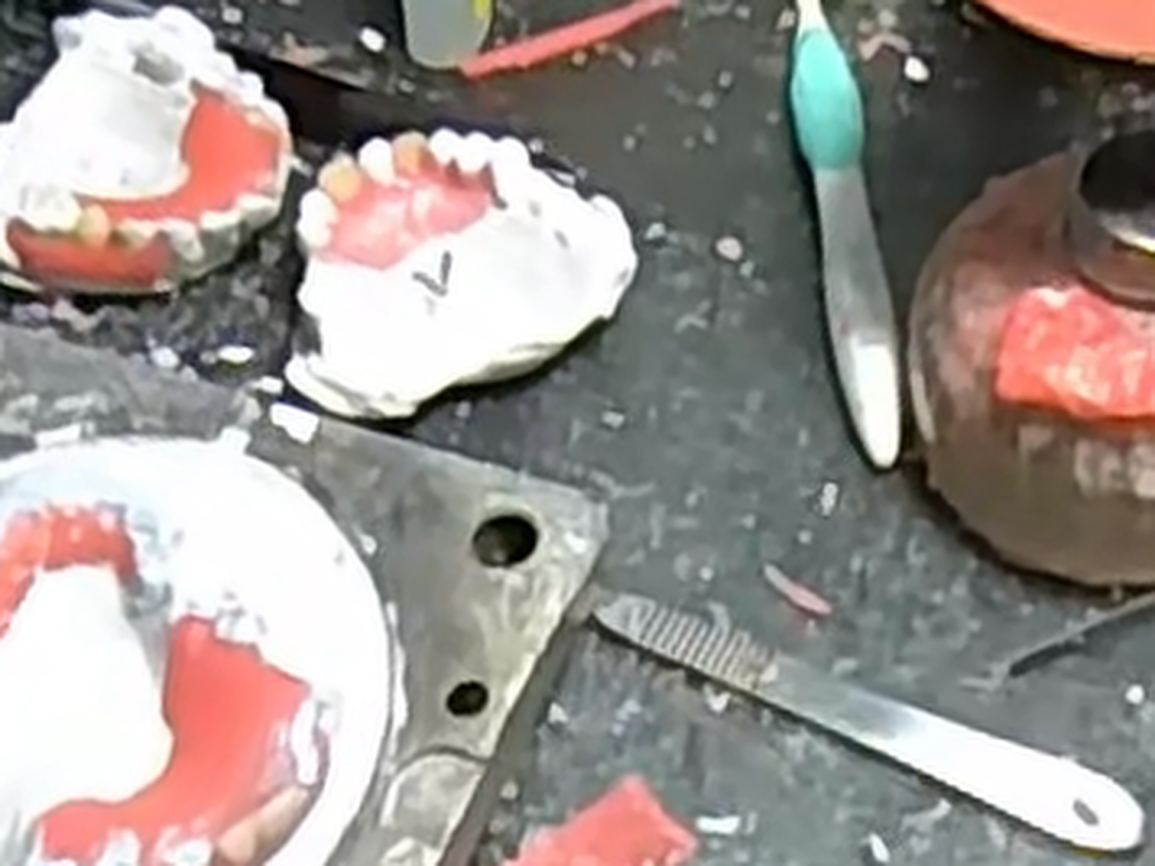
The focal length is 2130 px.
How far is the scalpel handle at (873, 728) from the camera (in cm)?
36.7
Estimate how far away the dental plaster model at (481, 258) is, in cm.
41.6
